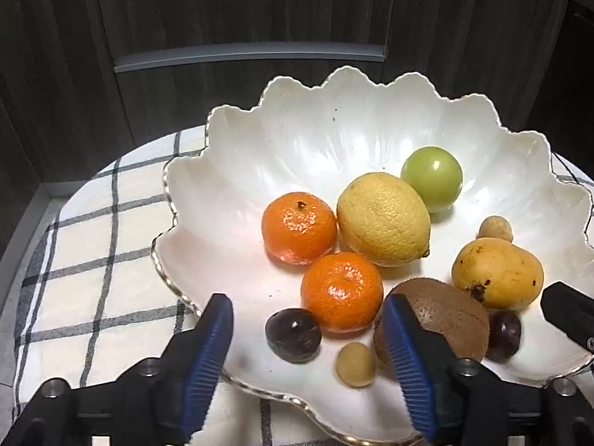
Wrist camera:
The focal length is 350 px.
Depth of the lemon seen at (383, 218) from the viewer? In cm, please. 19.5
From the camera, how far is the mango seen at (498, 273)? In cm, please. 16.8
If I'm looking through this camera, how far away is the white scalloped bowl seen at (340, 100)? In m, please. 0.295
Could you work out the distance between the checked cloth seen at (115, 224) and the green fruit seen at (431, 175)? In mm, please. 247
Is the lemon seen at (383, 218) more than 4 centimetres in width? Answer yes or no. yes
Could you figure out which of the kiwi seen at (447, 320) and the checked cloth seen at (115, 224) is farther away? checked cloth
